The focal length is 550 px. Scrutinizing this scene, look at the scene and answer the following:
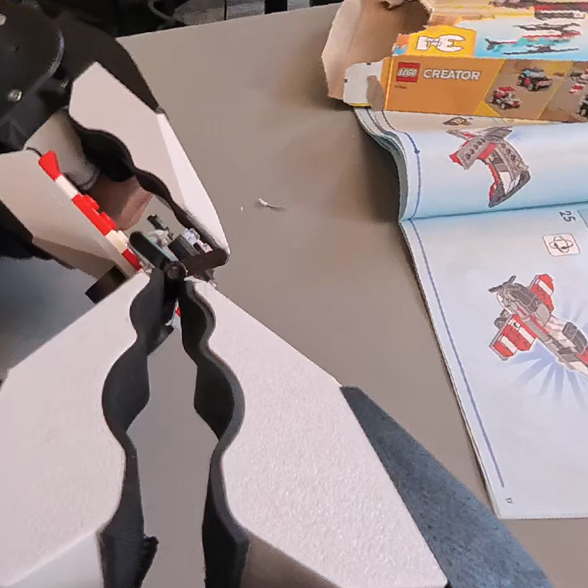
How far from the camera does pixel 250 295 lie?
34.6 cm

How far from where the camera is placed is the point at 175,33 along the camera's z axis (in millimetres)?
582

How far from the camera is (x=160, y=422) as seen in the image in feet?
0.935

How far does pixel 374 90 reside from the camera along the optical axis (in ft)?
1.509

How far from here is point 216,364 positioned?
0.330 ft

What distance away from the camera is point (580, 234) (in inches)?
14.79

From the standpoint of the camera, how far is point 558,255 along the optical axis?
14.38 inches
